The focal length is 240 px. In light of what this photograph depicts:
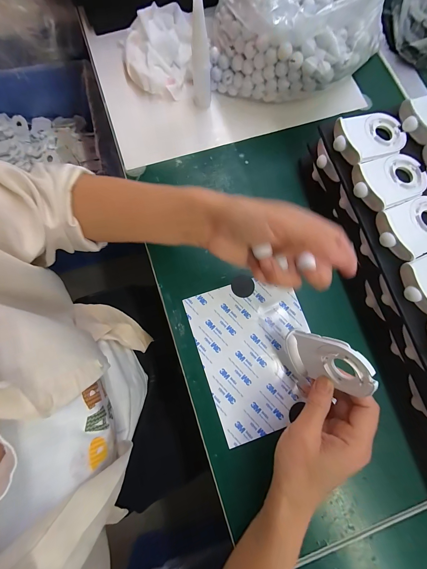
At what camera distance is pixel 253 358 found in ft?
0.946

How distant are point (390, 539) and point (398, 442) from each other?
9.4cm

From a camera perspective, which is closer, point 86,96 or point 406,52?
point 406,52

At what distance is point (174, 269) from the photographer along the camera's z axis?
30.5cm

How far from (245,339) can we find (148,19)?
1.536 ft

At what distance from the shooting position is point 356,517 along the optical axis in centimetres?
25.7

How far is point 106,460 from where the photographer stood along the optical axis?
239mm

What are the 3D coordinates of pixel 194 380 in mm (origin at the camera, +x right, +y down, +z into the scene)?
(-22, 112, 281)

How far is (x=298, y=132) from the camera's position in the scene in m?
0.368

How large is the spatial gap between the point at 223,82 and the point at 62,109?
29.06 inches

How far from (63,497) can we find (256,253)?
0.255 metres

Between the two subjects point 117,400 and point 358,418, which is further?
point 117,400

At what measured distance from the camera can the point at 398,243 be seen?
24.9 centimetres

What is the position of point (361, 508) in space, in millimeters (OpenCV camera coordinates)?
(158, 241, 260)

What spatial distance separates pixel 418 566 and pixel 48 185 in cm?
55.2

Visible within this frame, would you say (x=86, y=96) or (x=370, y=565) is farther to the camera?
(x=86, y=96)

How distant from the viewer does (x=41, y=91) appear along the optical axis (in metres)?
0.724

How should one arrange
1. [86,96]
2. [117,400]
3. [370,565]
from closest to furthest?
[370,565]
[117,400]
[86,96]

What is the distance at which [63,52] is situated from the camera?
0.773 meters

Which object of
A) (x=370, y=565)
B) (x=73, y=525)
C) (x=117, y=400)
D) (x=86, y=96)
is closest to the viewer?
(x=73, y=525)

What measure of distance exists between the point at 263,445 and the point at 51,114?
111.4cm

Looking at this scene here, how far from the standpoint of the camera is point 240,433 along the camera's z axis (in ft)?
0.889

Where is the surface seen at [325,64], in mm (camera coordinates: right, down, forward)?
(132, -260, 286)
